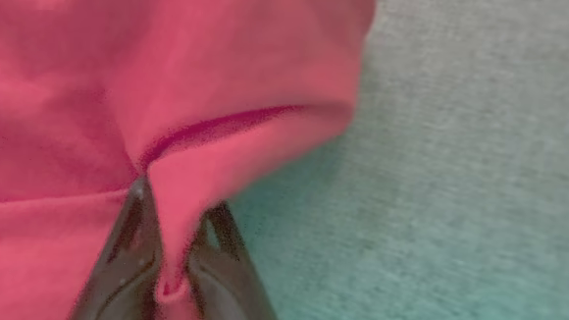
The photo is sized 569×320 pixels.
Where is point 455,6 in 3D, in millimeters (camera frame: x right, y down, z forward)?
(43, -39, 136)

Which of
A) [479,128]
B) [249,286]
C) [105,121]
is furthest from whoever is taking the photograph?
[479,128]

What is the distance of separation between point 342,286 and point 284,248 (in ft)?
0.04

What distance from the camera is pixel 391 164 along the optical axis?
113 millimetres

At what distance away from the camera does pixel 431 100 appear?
121 mm

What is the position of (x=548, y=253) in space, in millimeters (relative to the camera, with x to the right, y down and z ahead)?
(48, 17, 103)

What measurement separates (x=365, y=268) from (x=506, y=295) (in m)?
0.03

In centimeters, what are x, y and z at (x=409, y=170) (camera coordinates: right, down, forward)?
(2.6, 0.2, 11.2)

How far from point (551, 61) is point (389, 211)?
0.176 ft

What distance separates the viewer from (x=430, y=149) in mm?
114

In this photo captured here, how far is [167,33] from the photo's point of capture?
0.283ft

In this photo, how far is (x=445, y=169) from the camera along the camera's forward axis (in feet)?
0.37

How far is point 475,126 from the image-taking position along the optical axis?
4.61 inches

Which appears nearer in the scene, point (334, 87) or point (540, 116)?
point (334, 87)

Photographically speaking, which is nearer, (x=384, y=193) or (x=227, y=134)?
(x=227, y=134)

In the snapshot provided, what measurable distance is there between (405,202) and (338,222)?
0.01 m

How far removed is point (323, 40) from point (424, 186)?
39 millimetres

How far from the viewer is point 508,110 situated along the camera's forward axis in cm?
11.9

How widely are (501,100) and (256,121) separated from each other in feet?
0.20

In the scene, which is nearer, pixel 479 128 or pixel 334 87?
pixel 334 87

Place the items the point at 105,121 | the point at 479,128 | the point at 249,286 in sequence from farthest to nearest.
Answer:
the point at 479,128
the point at 105,121
the point at 249,286

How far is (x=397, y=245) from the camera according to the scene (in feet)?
0.34

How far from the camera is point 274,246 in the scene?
0.344 ft
